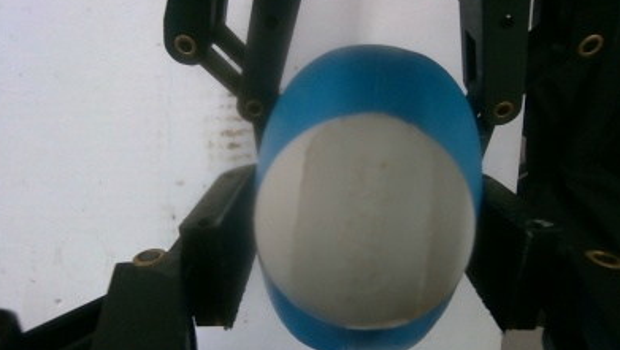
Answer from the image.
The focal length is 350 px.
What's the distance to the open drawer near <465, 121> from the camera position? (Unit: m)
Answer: Open drawer not found.
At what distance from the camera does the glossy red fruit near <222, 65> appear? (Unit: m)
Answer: Glossy red fruit not found.
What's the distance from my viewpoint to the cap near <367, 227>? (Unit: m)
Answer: 0.065
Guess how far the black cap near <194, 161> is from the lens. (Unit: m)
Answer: No black cap in view.
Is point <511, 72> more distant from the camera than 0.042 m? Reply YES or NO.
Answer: YES.
